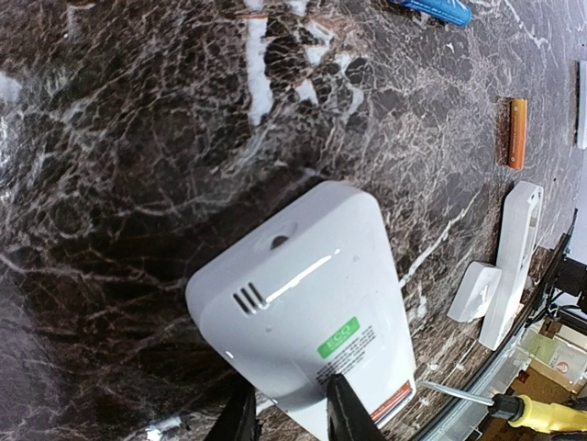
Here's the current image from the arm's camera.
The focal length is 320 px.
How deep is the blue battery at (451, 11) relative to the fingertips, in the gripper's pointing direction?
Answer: 4.4 cm
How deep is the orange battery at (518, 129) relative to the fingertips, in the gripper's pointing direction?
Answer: 9.2 cm
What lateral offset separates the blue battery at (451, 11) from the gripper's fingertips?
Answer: 5.6 cm right
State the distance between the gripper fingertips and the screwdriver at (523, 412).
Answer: 13.6 cm
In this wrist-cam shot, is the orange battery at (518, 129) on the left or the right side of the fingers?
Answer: right
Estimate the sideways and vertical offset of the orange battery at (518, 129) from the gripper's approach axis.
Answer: 13.4 cm right / 7.8 cm up
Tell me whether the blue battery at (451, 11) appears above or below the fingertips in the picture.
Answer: above
